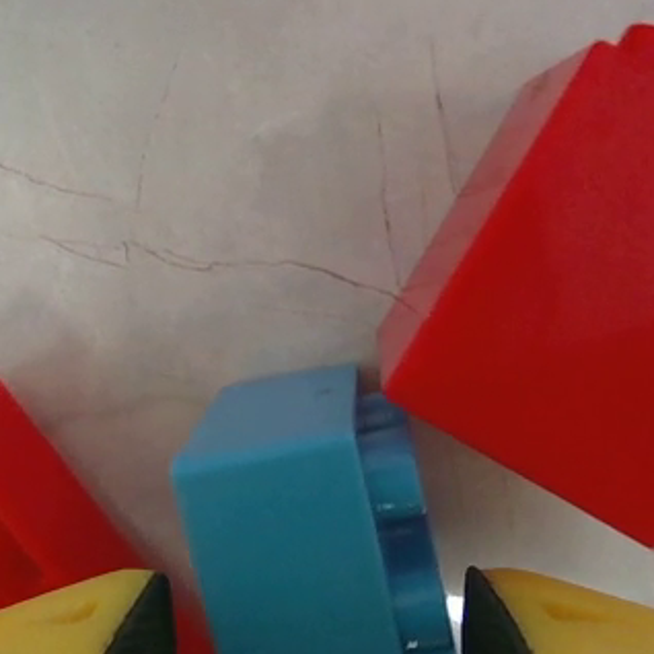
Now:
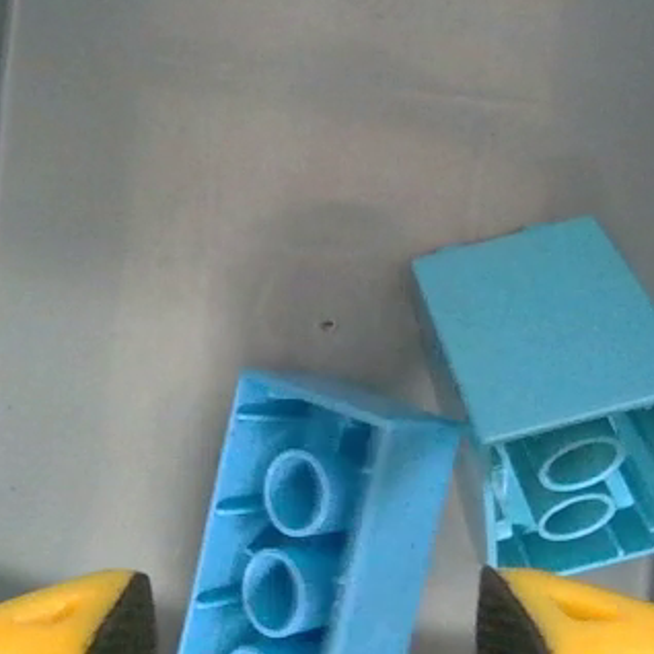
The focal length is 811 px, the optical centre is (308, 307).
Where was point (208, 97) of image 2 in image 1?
out of view
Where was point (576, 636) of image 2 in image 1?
on the gripper
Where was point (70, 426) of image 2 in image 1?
out of view
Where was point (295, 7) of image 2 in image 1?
out of view
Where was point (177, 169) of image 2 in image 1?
out of view
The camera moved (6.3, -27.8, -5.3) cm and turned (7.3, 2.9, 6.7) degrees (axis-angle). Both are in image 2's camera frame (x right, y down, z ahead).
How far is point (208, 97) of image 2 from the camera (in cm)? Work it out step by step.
Match in image 1: out of view, so can't triangulate
Estimated depth: about 14.7 cm
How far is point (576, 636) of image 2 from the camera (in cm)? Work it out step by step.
Match in image 1: it moves with the camera, so can't triangulate
Estimated depth: about 7.1 cm
